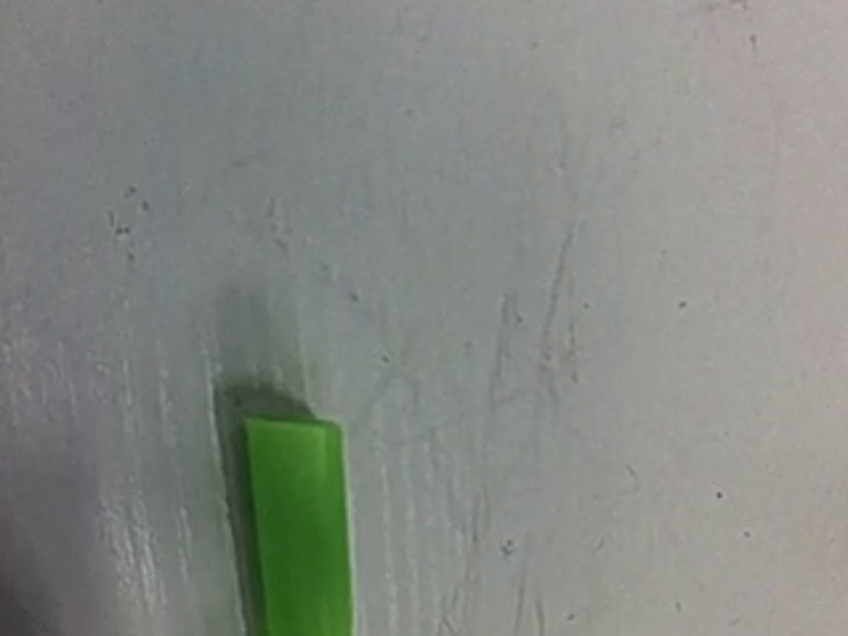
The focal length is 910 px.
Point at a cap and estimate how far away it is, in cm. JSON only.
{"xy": [301, 560], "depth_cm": 11.0}
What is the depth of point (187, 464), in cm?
10.9
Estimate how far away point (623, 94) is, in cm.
16.3
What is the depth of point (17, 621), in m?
0.095
